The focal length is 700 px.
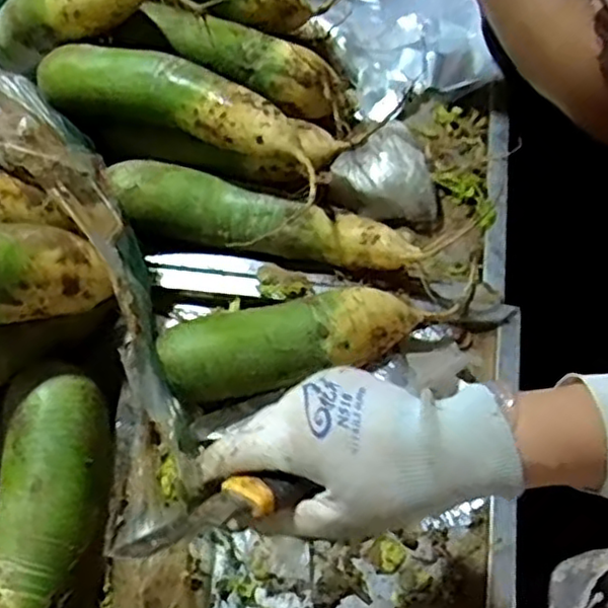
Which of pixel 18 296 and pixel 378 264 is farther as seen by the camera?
pixel 378 264

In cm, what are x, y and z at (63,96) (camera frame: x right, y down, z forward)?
(-21.6, -18.5, 63.7)

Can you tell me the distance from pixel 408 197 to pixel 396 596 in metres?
0.340

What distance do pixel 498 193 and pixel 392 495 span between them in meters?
0.429

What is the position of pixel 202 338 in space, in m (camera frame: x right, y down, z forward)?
(-0.076, 0.026, 0.518)

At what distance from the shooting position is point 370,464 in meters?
0.316

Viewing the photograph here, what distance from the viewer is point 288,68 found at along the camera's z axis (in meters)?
0.651

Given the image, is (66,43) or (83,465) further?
(66,43)

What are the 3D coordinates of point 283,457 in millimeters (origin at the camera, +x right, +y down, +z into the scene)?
(-10, 71, 323)

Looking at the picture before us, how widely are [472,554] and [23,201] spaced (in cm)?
42.8

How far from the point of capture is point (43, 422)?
19.28 inches

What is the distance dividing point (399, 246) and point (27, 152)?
30.2cm

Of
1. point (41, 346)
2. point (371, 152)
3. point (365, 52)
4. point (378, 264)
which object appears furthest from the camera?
point (365, 52)

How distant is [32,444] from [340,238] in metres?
0.292

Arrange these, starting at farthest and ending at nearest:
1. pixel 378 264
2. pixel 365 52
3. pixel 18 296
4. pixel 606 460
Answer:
pixel 365 52 → pixel 378 264 → pixel 18 296 → pixel 606 460

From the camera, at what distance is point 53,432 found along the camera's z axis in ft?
1.604

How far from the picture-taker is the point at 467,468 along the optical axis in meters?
0.319

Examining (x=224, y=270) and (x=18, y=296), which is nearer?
(x=18, y=296)

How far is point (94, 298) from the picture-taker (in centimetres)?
51.4

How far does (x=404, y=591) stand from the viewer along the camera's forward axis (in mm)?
500

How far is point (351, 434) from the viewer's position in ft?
1.059

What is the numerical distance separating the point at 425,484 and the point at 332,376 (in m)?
0.073

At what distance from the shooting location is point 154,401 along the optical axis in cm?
51.8
